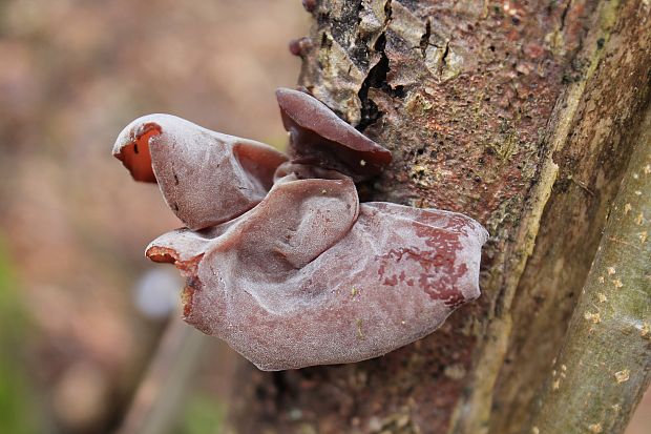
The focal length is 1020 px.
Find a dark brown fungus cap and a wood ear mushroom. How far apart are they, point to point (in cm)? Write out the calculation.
Dark brown fungus cap: at (197, 167), depth ≈ 21.3 cm
Wood ear mushroom: at (299, 241), depth ≈ 21.1 cm
Difference across the image ≈ 2.6 cm
Depth difference = 21.3 − 21.1 = 0.2 cm
Distance = √(difference across the image² + depth difference²) = √(2.6² + 0.2²) = 2.6 cm
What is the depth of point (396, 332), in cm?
20.1
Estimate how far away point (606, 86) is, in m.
0.202
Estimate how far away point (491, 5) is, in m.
0.198
